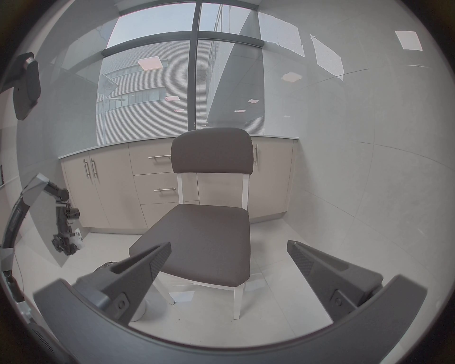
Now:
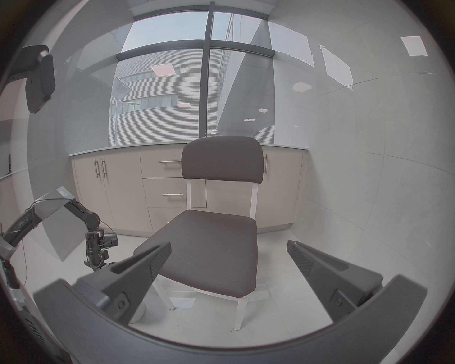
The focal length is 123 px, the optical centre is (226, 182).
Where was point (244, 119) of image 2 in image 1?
[234, 110]
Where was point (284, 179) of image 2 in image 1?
[275, 169]
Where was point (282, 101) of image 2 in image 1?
[272, 91]
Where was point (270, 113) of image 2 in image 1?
[261, 104]
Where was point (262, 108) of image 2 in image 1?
[252, 99]
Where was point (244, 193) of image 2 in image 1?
[235, 184]
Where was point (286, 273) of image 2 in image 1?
[280, 261]
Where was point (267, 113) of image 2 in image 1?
[257, 104]
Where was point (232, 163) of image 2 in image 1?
[222, 155]
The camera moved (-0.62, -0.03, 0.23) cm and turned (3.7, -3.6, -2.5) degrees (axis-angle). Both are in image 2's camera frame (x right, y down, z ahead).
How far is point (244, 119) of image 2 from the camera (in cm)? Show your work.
Match in image 1: (234, 110)
Lens distortion: too large to triangulate
Depth ≈ 124.2 cm
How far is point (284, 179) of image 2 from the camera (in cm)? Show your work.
Match in image 1: (275, 169)
Lens distortion: small
With the camera's turn undone = (275, 169) rotated by (-3.7, 3.6, 2.5) degrees = (284, 179)
Shift in x = 284 - 284 = 0 px, too small to triangulate
Depth ≈ 89.1 cm
